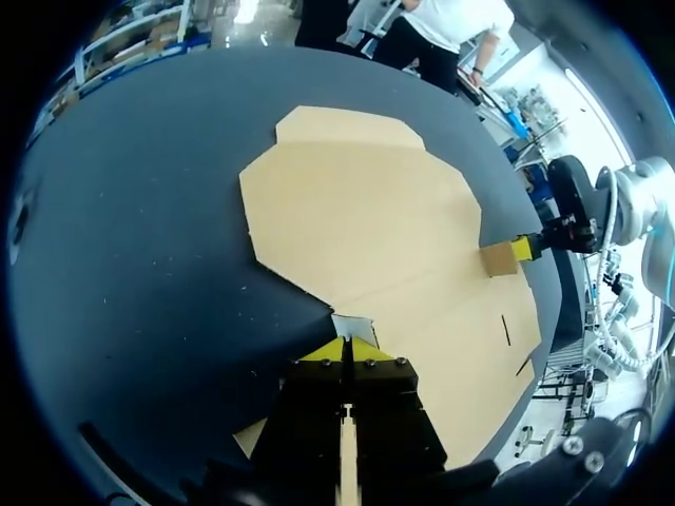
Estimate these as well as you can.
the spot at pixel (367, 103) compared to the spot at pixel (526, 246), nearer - the spot at pixel (526, 246)
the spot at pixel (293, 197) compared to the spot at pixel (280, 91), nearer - the spot at pixel (293, 197)
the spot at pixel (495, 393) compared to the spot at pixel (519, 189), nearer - the spot at pixel (495, 393)
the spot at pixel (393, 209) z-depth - 185 mm
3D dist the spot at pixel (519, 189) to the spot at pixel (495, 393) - 502 mm
